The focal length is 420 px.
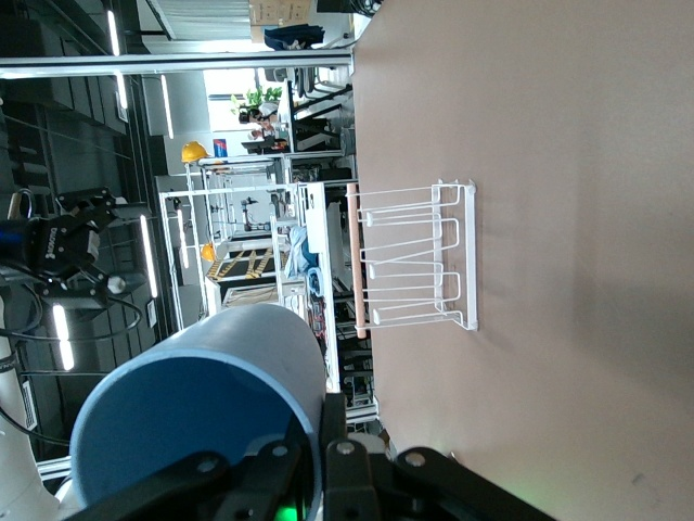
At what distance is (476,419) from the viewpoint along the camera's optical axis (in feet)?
2.359

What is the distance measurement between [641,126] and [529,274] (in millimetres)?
219

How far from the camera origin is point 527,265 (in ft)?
1.721

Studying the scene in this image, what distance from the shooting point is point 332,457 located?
11.3 cm

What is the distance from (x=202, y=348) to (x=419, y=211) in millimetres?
775

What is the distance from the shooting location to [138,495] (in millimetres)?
97

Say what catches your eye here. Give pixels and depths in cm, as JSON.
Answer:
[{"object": "cup", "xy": [196, 424], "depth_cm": 19.1}]

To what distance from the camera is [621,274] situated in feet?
1.251

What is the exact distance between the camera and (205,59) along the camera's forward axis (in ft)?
4.083

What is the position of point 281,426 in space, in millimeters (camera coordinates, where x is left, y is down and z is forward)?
(35, 84, 215)

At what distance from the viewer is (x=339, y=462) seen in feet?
0.362

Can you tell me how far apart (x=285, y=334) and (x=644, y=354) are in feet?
1.146

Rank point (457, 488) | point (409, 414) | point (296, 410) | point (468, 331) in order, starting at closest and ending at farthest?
point (457, 488) < point (296, 410) < point (468, 331) < point (409, 414)

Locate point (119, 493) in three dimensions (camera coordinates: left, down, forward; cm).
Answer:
(5.5, 5.5, 9.9)

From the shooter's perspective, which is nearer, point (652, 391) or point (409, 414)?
point (652, 391)

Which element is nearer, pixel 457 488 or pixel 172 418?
pixel 457 488

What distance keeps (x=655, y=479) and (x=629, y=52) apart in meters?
0.370

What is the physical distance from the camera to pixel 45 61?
1.185 meters
